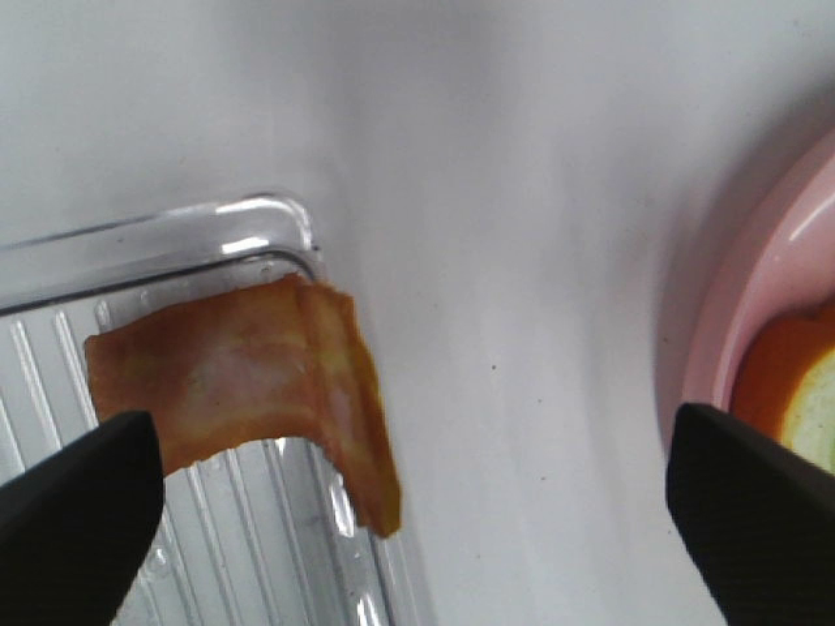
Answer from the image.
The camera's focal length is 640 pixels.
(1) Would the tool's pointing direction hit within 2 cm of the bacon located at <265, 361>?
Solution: Nope
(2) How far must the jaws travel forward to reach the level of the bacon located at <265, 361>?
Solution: 2.2 in
